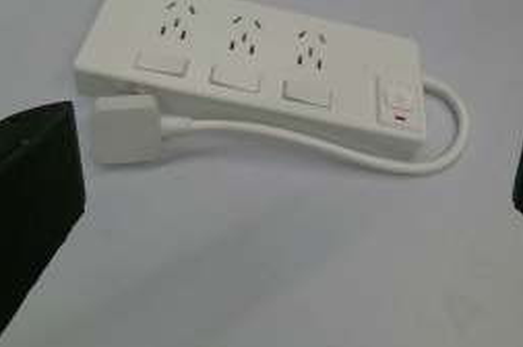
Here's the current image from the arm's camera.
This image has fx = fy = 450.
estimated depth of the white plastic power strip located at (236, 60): 27.7 centimeters.
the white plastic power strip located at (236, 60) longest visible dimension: 21.0 centimeters.
